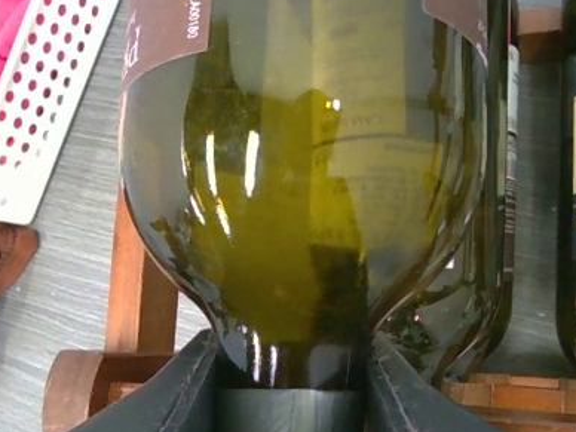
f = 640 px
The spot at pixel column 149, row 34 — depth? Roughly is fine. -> approximately 12 centimetres
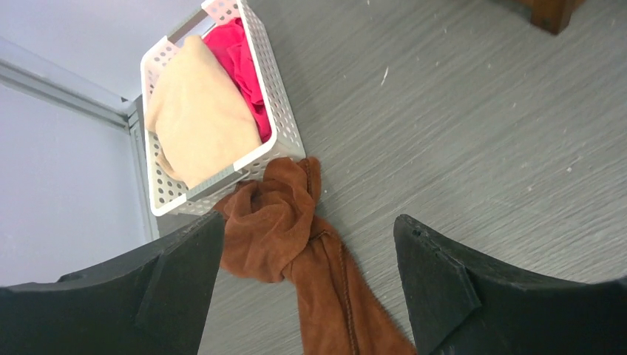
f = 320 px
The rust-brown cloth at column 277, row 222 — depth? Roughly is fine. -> approximately 33 centimetres
